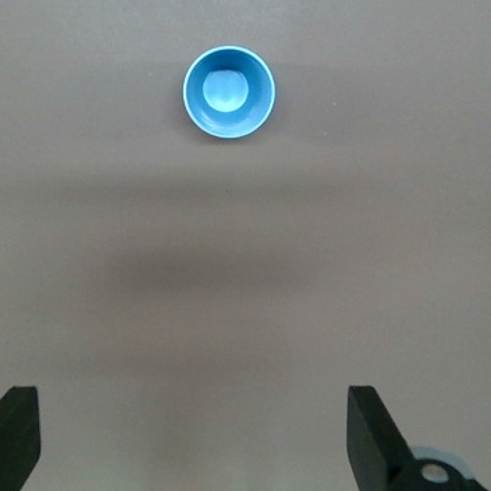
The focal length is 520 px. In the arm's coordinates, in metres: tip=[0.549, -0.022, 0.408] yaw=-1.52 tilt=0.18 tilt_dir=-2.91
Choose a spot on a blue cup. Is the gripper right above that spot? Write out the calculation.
Blue cup: at (228, 92)
Going straight down, the gripper lands at: (205, 156)
Gap right in the picture ≈ 0.027 m
Gap up in the picture ≈ 0.068 m
Picture right, in the arm's axes = (cos(yaw), sin(yaw)) = (cos(-1.52), sin(-1.52)) = (0.051, -0.999)
Picture up, in the arm's axes = (-sin(yaw), cos(yaw)) = (0.999, 0.051)
Move = gap right × picture right + gap up × picture up = 0.027 × (0.051, -0.999) + 0.068 × (0.999, 0.051) = (0.069, -0.024) m
Target = tip + move = (0.549, -0.022) + (0.069, -0.024) = (0.618, -0.046) m
Distance to move = √(0.069² + (-0.024)²) = 0.073 m
Lined up (within 0.02 m)? 0.073 ≥ 0.02, so no
